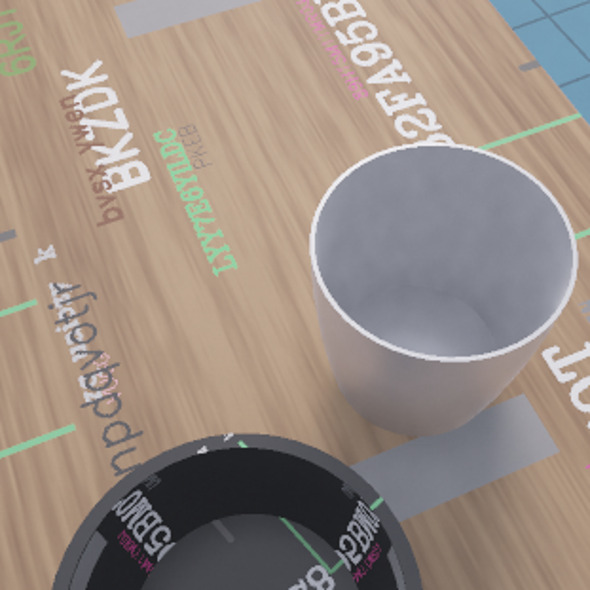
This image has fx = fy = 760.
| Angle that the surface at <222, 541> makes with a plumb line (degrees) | 90 |
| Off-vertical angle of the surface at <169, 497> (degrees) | 13 |
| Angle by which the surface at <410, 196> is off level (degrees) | 86 |
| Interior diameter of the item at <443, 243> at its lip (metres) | 0.077 |
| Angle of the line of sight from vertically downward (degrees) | 32 |
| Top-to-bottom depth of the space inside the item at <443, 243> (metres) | 0.072 |
